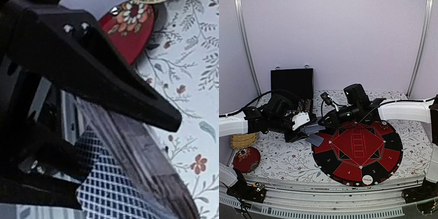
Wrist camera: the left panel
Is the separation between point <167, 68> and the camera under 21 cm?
No.
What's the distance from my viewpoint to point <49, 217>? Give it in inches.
Depth: 17.2 in.
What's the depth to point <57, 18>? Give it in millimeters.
Estimated at 131 mm.
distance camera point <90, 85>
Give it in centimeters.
I'd say 13.1 cm.
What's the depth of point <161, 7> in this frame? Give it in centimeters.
About 48.0 cm.
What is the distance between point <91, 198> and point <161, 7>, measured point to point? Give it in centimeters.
Looks like 39.9 cm.
